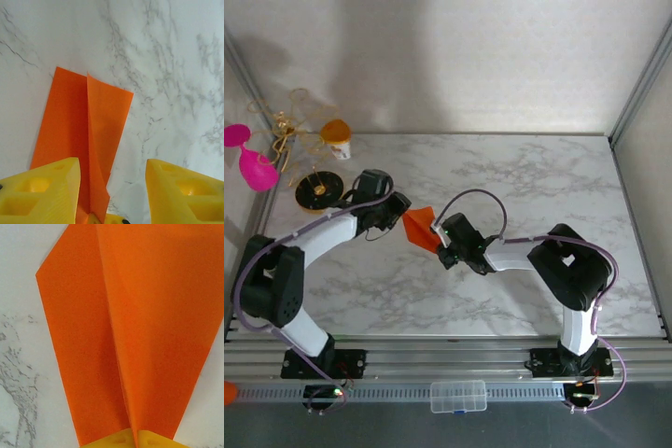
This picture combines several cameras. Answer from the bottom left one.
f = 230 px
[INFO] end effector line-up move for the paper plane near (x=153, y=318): 0.7 cm right, then 4.2 cm up
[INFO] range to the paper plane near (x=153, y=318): 10.8 cm
